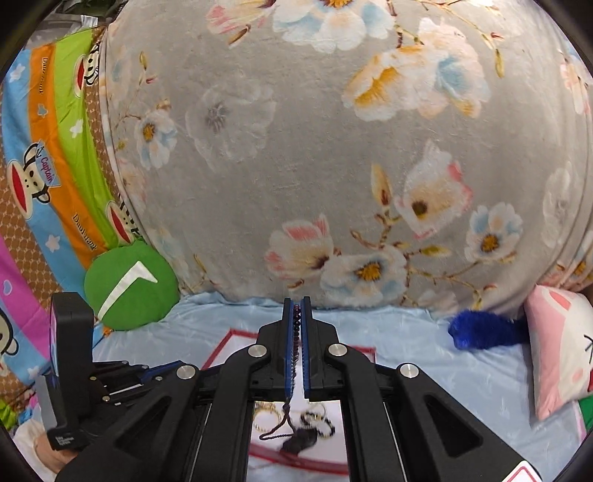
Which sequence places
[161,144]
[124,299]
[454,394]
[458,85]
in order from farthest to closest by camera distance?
[124,299], [161,144], [454,394], [458,85]

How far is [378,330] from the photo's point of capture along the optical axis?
52.1cm

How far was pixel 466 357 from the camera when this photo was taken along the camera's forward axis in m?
0.40

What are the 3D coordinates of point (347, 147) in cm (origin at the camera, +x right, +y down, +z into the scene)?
(8.9, -18.5, 37.9)

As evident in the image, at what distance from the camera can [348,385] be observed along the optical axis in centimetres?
6.2

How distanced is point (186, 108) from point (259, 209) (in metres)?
0.29

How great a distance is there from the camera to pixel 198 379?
63mm

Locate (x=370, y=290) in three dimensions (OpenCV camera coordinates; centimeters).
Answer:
(18.5, 10.6, 56.4)

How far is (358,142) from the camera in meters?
0.37

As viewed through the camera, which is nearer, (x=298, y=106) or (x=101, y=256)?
(x=298, y=106)

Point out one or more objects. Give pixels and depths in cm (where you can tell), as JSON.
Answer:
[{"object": "box", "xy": [222, 348], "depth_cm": 45.6}, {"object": "dark beaded necklace", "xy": [295, 326]}]

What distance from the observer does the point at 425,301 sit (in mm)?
543

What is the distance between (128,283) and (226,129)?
57.8cm

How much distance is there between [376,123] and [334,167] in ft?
0.39

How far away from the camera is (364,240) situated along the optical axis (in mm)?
479

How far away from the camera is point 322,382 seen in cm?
6.8

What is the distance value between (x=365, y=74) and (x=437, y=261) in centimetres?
42.1
